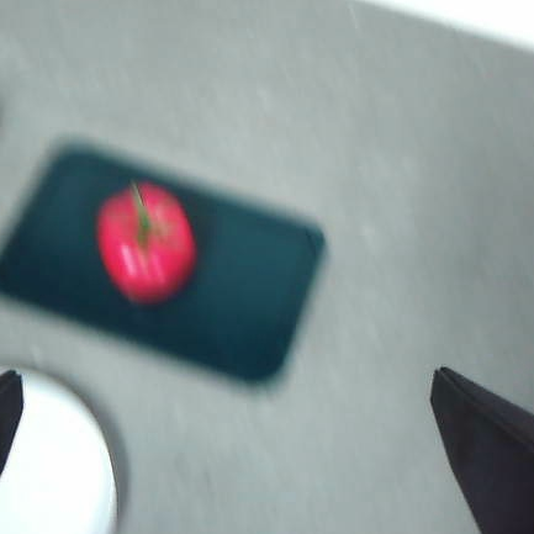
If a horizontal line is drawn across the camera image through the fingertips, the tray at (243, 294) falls above it.
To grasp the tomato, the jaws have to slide left.
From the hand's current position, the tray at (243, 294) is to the right.
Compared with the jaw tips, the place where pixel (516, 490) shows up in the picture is lower.
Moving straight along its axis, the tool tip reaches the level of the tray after 33 cm.
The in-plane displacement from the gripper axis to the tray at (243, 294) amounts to 1 cm right and 14 cm down.
